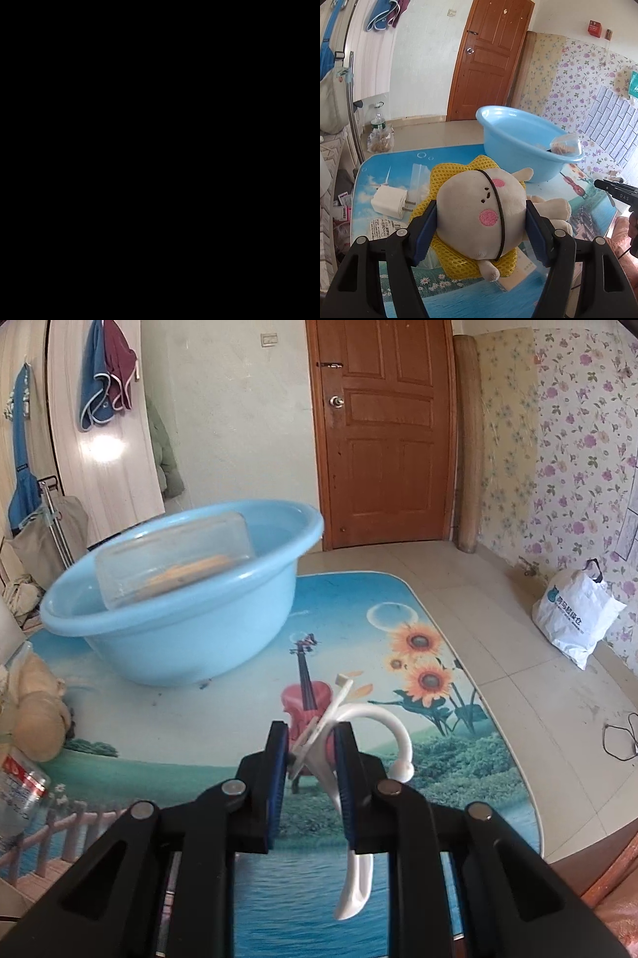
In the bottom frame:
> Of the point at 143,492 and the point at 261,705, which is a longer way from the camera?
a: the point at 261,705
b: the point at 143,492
b
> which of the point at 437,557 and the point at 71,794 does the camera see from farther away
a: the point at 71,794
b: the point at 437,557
b
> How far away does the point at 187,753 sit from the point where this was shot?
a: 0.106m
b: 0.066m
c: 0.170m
c
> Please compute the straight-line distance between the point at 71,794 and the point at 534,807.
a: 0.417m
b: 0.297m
b
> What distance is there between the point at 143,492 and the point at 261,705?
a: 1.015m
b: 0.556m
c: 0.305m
a
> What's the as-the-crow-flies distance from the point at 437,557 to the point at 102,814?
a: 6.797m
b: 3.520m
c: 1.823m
c
